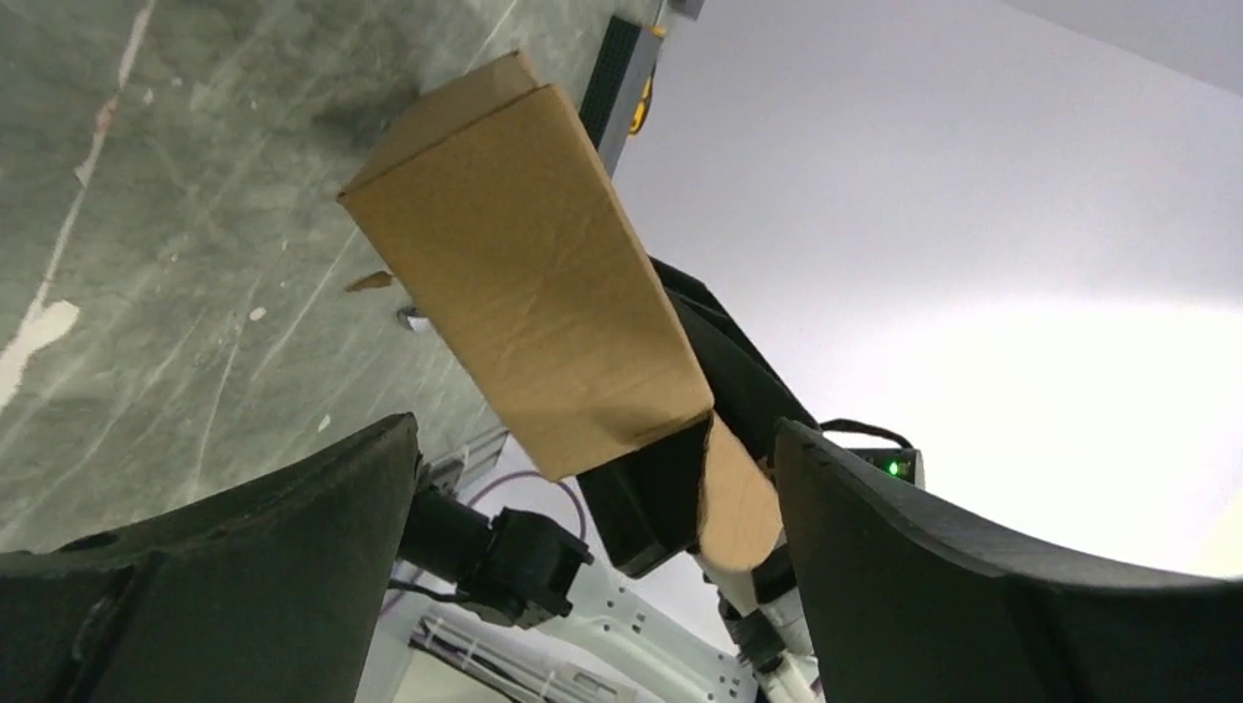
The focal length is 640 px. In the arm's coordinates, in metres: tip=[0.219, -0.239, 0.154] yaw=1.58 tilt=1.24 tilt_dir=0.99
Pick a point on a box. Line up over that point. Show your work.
Box: pixel (481, 204)
Going straight down, the gripper lands at: (70, 205)
Gap right in the picture ≈ 0.034 m
Gap up in the picture ≈ 0.021 m
Picture right, in the arm's axes = (cos(yaw), sin(yaw)) = (cos(1.58), sin(1.58)) = (-0.009, 1.000)
Picture up, in the arm's axes = (-sin(yaw), cos(yaw)) = (-1.000, -0.009)
Move = gap right * picture right + gap up * picture up = 0.034 * (-0.009, 1.000) + 0.021 * (-1.000, -0.009) = (-0.021, 0.034) m
Target = tip + move = (0.219, -0.239) + (-0.021, 0.034) = (0.198, -0.205) m
Length of the move = sqrt((-0.021)^2 + 0.034^2) = 0.040 m
Lined up to begin with (within 0.02 m)? 0.040 >= 0.02, so no
